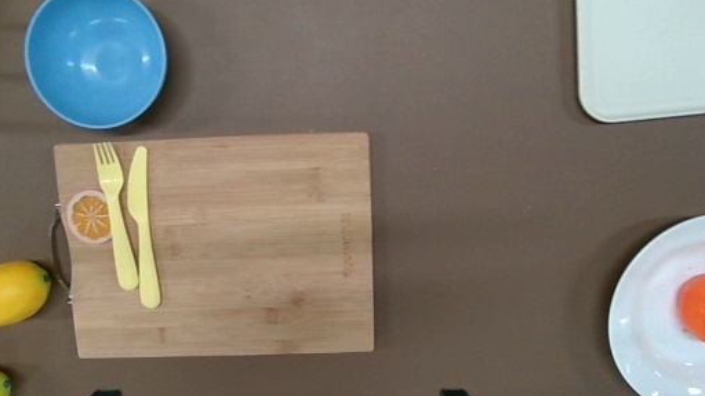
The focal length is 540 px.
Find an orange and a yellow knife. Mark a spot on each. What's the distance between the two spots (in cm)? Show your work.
Orange: pixel (86, 217), depth: about 56.1 cm
Yellow knife: pixel (138, 186), depth: about 55.6 cm
Difference in the image plane: about 6.5 cm
Depth difference = 56.1 - 55.6 = 0.5 cm
Distance = sqrt(difference in the image plane^2 + depth difference^2) = sqrt(6.5^2 + 0.5^2) = 6.5 cm
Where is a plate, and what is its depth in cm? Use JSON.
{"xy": [690, 378], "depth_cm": 58.5}
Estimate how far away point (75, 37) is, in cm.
53.2
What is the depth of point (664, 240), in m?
0.552
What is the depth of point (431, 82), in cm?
54.8
